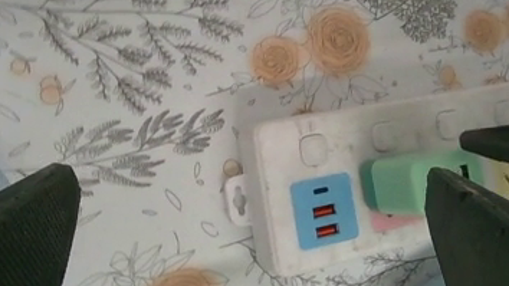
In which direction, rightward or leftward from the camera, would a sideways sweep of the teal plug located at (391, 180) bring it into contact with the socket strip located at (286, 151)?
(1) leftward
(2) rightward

(1)

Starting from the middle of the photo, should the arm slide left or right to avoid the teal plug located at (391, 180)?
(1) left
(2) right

(1)

